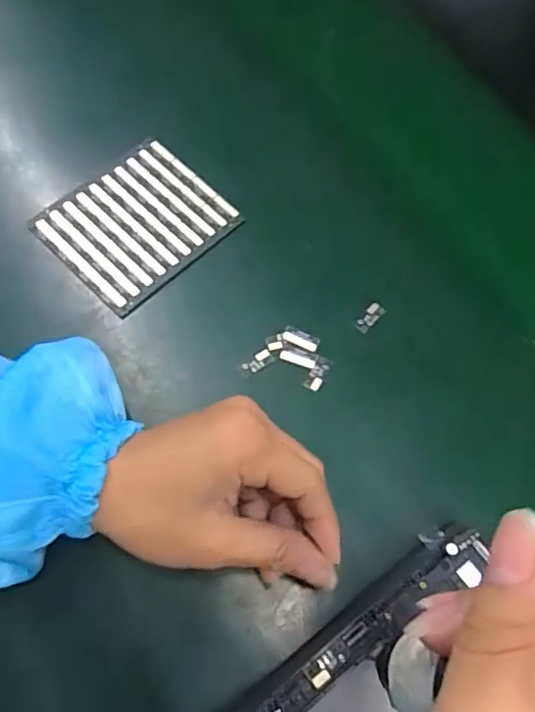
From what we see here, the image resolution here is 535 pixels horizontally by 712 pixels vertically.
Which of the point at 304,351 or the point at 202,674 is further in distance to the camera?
the point at 304,351

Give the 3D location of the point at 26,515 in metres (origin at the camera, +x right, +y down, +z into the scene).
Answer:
(-0.096, 0.064, 0.232)

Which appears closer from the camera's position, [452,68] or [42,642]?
[42,642]

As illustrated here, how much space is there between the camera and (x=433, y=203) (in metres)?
0.404

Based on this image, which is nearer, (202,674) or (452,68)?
(202,674)

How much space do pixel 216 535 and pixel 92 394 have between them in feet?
0.280

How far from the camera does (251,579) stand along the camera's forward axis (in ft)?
0.947

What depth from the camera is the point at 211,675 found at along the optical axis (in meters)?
0.270

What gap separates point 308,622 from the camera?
279 millimetres

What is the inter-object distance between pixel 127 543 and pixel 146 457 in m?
0.036

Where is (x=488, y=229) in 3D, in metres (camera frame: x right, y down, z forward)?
(0.158, -0.090, 0.416)

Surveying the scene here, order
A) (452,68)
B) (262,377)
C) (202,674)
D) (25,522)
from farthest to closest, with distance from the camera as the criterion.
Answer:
(452,68) > (262,377) > (202,674) > (25,522)

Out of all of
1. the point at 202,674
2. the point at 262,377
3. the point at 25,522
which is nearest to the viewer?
the point at 25,522

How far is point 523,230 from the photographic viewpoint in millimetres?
417

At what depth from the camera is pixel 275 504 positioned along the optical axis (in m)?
0.278

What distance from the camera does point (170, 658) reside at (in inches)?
10.79

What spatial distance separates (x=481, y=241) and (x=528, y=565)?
33.3 cm

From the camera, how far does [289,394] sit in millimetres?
323

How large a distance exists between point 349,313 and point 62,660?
0.232m

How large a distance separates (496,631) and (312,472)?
0.429 feet

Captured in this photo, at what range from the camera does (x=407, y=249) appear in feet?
1.397

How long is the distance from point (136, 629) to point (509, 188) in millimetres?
353

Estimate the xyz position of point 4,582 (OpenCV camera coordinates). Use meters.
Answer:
(-0.118, 0.101, 0.260)
